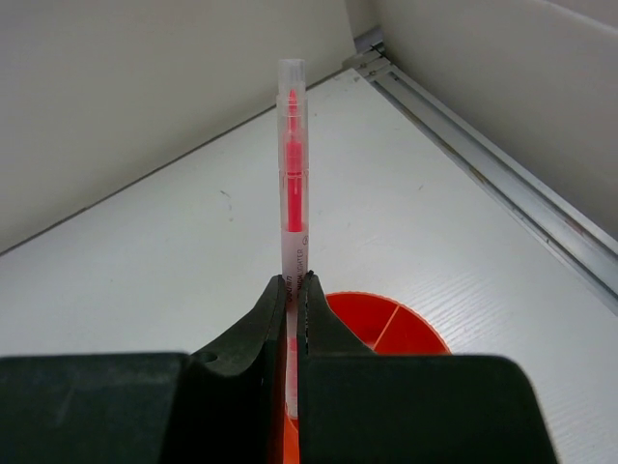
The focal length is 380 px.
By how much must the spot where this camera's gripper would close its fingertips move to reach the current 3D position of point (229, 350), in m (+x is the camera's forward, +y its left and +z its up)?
(-0.071, 0.012, -0.005)

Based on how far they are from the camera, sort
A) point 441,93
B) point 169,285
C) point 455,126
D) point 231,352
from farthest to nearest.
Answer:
point 441,93 > point 455,126 > point 169,285 > point 231,352

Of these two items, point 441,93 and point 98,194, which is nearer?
point 441,93

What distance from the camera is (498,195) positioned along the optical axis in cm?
40.9

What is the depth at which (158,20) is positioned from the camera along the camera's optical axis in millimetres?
470

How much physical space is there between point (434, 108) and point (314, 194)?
20.9 centimetres

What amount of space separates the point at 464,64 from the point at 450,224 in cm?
21.3

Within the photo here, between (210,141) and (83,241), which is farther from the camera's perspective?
(210,141)

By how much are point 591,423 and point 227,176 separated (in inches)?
18.44

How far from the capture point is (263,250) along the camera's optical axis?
1.459 ft

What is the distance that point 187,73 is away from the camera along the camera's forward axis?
529 millimetres

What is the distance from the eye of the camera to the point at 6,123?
1.581ft

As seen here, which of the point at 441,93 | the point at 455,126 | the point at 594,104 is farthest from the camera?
the point at 441,93

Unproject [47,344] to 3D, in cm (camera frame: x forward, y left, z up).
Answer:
(45.7, 31.9, -13.3)

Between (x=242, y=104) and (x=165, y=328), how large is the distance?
35.5 cm

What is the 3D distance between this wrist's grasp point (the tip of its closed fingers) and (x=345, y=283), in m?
0.25

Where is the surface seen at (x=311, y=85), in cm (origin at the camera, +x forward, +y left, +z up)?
(61.4, -0.1, 24.0)

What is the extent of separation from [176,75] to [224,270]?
28.6 cm

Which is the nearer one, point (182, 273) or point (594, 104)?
point (594, 104)

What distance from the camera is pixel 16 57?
44.0cm

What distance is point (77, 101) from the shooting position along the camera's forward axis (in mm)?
496

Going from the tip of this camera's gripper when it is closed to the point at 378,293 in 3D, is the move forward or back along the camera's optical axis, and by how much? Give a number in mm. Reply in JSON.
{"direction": "forward", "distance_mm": 226}

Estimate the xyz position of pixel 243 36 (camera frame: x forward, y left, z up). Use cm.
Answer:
(52.5, 9.3, 27.4)

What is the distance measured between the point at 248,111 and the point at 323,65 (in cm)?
14.1

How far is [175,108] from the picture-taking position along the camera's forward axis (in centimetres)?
55.5

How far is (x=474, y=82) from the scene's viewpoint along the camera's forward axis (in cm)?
46.1

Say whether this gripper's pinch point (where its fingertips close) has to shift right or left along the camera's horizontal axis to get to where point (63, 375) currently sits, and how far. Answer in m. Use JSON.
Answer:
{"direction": "left", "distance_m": 0.016}
